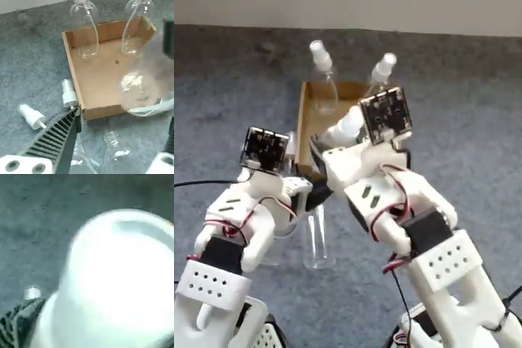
**Point (133, 256) to point (114, 279), how far (m)?**
about 0.008 m

**At what distance from the camera does point (133, 256) appear (m)?**
about 0.085 m

**Is it the case that point (152, 284) lies farther from the camera than point (51, 225)? Reply YES or NO.**
NO

**Along the viewing direction, how far away is point (121, 194) (m)?**
about 0.419 m

**Determine the distance from point (51, 225) to point (12, 237). Use m.**
about 0.043 m

**Could you estimate how far point (12, 237) is from the camera (m)?**
about 0.401 m

**How far is point (15, 219) from where the picture was taken (m)?**
about 0.418 m

